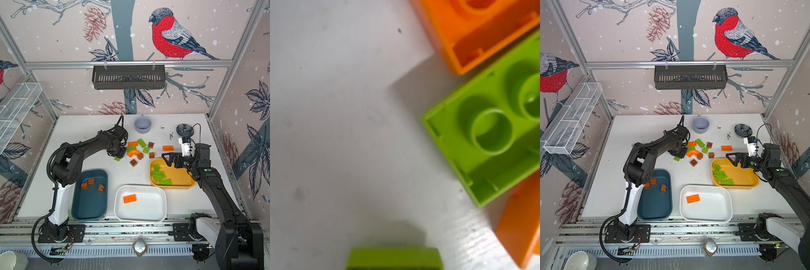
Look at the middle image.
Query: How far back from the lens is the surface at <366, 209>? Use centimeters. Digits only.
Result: 8.9
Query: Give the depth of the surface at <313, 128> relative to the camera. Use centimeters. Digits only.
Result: 8.4
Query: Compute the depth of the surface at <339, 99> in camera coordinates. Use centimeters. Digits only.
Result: 8.3
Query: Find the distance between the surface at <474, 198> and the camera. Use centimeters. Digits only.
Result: 7.6
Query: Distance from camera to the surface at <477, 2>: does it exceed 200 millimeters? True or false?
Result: false
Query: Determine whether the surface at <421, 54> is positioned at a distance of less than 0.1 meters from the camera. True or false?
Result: true
